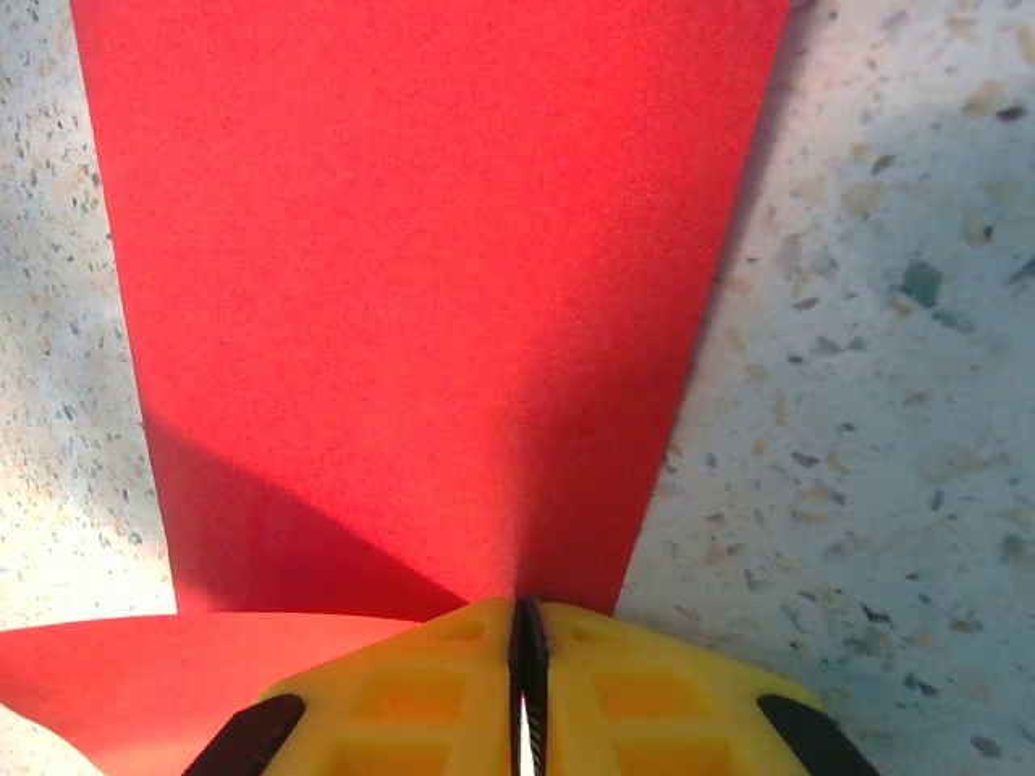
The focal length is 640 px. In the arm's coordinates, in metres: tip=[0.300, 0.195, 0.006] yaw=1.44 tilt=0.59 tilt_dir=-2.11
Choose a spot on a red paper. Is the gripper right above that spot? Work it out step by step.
Red paper: at (422, 275)
Going straight down, the gripper lands at: (529, 629)
Offset right in the image ~ -0.015 m
Offset up in the image ~ 0.052 m
Image right, in the arm's axes = (cos(yaw), sin(yaw)) = (cos(1.44), sin(1.44)) = (0.130, 0.991)
Image up, in the arm's axes = (-sin(yaw), cos(yaw)) = (-0.991, 0.130)
Move = offset right * image right + offset up * image up = -0.015 * (0.130, 0.991) + 0.052 * (-0.991, 0.130) = (-0.053, -0.008) m
Goal = tip + move = (0.300, 0.195) + (-0.053, -0.008) = (0.247, 0.187) m
Length of the move = sqrt((-0.053)**2 + (-0.008)**2) = 0.054 m
Lined up (within 0.02 m)? 0.054 >= 0.02, so no
